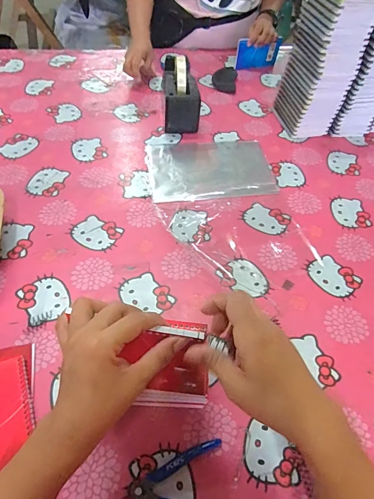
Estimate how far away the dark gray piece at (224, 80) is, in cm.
95.1
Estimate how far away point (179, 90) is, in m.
0.77
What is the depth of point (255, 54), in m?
0.99
